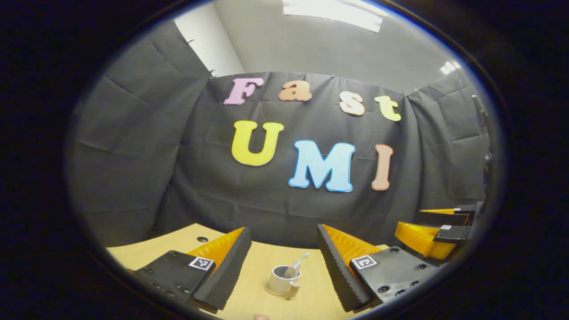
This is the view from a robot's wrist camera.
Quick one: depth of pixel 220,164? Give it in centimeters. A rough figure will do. 89 centimeters
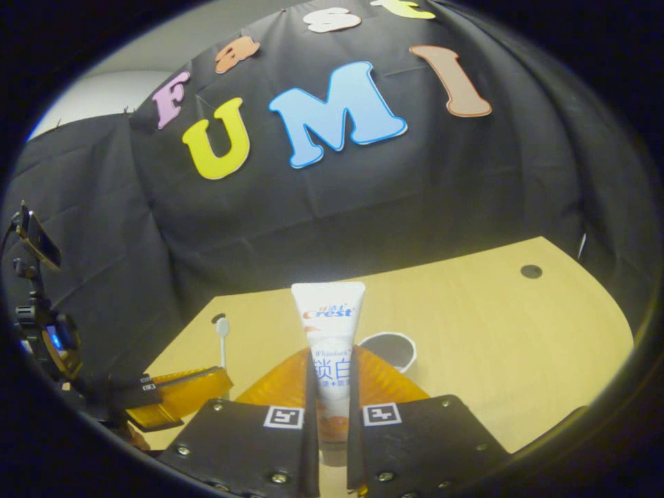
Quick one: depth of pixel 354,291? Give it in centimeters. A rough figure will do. 15 centimeters
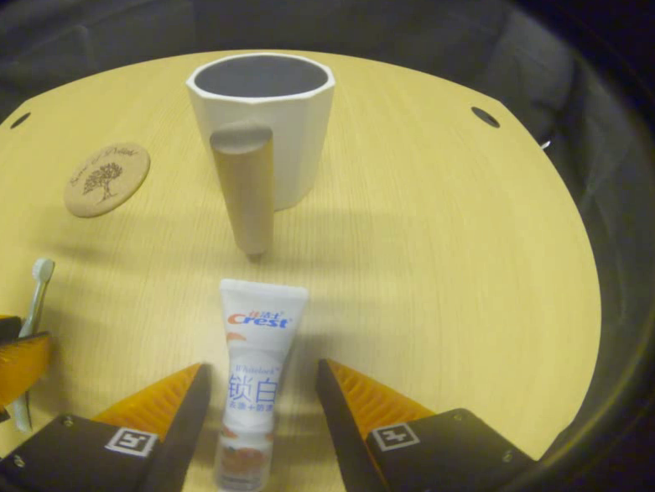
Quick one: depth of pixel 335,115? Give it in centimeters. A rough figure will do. 27 centimeters
